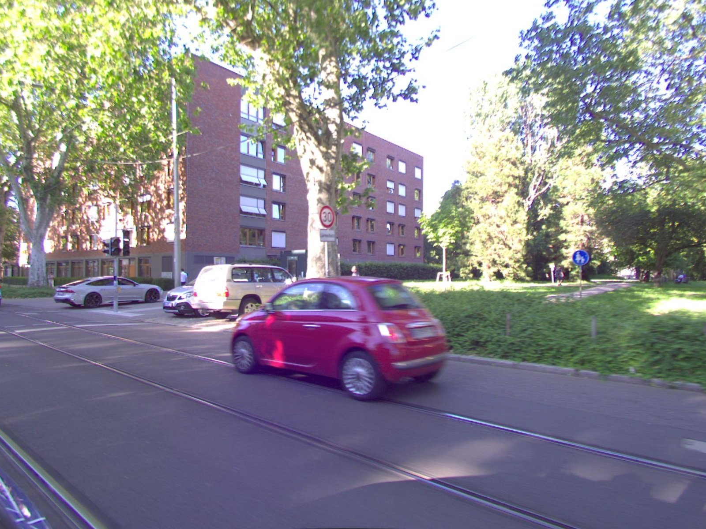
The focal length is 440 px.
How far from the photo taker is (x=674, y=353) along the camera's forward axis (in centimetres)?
661

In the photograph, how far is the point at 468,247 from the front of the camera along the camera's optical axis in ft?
135

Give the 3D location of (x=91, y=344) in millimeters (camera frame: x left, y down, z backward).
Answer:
(5546, 1659, -9322)

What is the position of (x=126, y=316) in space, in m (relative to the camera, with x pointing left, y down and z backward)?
(8.71, 1.94, -16.88)

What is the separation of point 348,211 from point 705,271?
293ft

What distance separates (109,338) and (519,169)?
39416 mm

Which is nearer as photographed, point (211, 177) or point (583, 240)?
point (211, 177)

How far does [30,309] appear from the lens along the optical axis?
1945 centimetres

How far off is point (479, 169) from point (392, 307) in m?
38.6

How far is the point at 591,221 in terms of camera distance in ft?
149

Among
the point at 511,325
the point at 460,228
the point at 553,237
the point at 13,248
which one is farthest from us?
the point at 13,248

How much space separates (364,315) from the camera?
527cm

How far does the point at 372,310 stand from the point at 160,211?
132ft

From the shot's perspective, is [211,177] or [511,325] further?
[211,177]

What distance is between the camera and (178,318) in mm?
15565

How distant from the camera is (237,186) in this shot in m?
43.0

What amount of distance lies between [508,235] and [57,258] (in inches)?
2148

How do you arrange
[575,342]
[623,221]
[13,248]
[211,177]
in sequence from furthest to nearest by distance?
[13,248], [211,177], [623,221], [575,342]

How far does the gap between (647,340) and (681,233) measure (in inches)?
1555

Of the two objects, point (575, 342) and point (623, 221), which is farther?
point (623, 221)

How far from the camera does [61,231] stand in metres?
55.1

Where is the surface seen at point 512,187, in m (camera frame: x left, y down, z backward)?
(-14.51, -6.85, -40.07)

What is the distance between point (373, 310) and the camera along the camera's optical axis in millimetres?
5206
